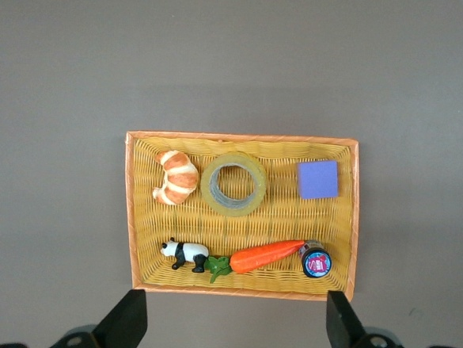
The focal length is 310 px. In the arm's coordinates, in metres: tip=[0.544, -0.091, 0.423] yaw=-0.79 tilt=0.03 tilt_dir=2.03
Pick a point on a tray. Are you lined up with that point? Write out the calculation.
Tray: at (237, 137)
Going straight down, the gripper lands at: (257, 208)
Offset right in the image ≈ -0.029 m
Offset up in the image ≈ 0.127 m
Image right, in the arm's axes = (cos(yaw), sin(yaw)) = (cos(-0.79), sin(-0.79)) = (0.704, -0.710)
Image up, in the arm's axes = (-sin(yaw), cos(yaw)) = (0.710, 0.704)
Move = offset right · image right + offset up · image up = -0.029 · (0.704, -0.710) + 0.127 · (0.710, 0.704) = (0.070, 0.110) m
Goal = tip + move = (0.544, -0.091) + (0.070, 0.110) = (0.614, 0.019) m
Length of the move = √(0.070² + 0.110²) = 0.130 m
Lined up (within 0.02 m)? 0.130 ≥ 0.02, so no
